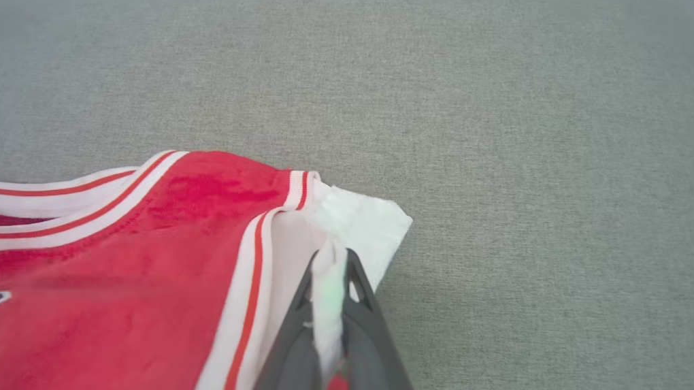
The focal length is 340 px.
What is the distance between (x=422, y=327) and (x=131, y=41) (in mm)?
317

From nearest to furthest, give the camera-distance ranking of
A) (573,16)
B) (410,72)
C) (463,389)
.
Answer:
1. (463,389)
2. (410,72)
3. (573,16)

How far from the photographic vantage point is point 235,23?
285mm

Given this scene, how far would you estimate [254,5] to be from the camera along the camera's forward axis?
299 millimetres

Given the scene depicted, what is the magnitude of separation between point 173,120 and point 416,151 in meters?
0.175

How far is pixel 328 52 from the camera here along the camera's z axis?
0.269 meters

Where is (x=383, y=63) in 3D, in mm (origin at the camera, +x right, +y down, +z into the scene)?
(28, -101, 265)

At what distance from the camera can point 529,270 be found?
20.5 centimetres

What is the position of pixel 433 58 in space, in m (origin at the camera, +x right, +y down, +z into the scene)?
(0.068, -0.106, 0.268)

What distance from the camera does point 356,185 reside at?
22.2cm

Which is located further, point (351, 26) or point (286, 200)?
point (351, 26)

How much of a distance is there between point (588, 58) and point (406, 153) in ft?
0.593

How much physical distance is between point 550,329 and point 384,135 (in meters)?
0.153

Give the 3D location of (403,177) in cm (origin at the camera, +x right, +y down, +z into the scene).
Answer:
(3.7, -1.1, 22.4)

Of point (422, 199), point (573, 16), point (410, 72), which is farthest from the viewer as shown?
point (573, 16)

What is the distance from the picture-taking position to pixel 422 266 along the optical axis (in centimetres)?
20.4

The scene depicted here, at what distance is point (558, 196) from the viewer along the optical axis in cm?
22.4

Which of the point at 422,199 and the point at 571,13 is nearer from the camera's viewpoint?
the point at 422,199

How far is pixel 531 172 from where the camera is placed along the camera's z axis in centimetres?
23.0

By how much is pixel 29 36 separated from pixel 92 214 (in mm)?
240

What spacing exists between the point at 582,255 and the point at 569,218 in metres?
0.024

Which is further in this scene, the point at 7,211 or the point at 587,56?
the point at 587,56

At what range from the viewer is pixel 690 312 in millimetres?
200
